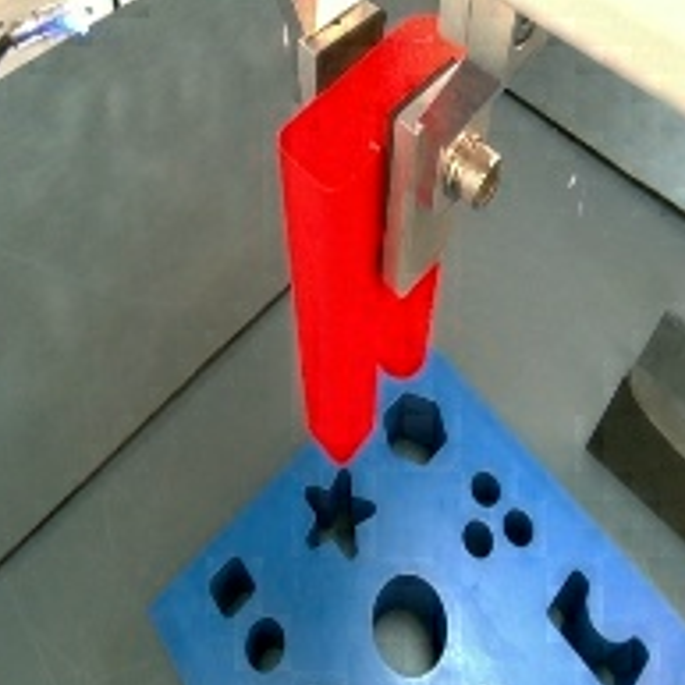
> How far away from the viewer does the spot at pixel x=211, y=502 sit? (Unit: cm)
approximately 40.8 cm
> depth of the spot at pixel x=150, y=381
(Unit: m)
approximately 0.432 m
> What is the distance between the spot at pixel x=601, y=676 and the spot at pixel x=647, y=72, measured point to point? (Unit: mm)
approximately 340 mm
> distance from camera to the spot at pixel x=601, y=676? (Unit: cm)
approximately 33.5 cm
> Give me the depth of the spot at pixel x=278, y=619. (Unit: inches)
approximately 12.7 in
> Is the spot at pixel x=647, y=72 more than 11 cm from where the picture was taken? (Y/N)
N
